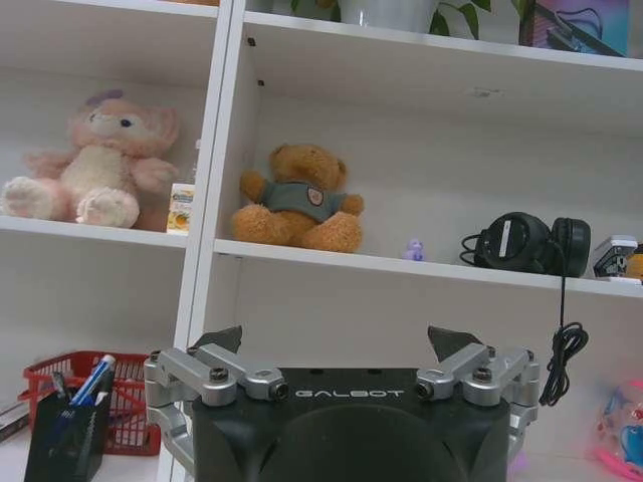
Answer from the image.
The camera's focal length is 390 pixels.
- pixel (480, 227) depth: 0.806 m
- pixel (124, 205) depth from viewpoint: 0.595 m
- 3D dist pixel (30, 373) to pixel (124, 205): 0.289 m
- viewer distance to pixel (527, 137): 0.818 m
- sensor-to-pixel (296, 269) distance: 0.788 m
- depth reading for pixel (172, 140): 0.744 m
